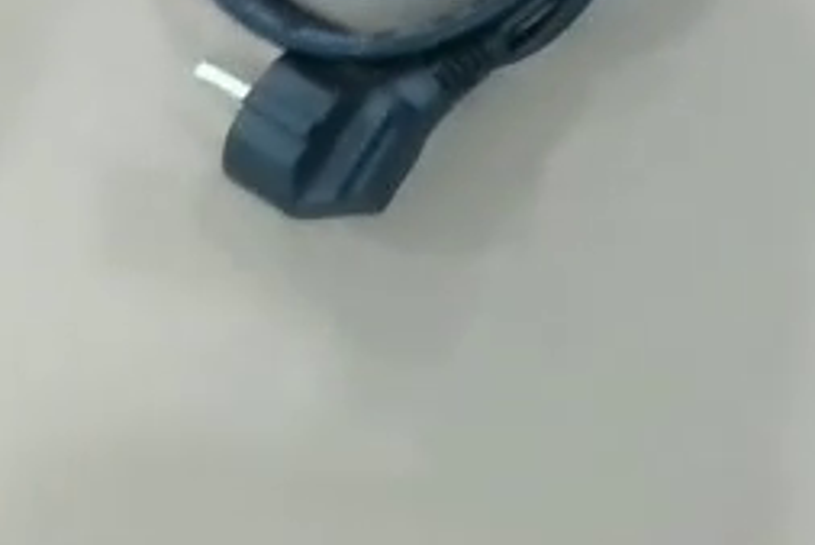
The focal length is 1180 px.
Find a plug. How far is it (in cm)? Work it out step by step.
Location: (326, 140)
Opposite edges: (330, 62), (330, 217)
Size in the image = 217 − 62 = 155 px
Physical size ≈ 3.5 cm
Depth = focal length × physical size ÷ size in the image = 1180 × 3.5 ÷ 155 = 26.6 cm
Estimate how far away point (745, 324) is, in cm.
30.1
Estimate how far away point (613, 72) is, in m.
0.289
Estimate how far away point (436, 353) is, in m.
0.306
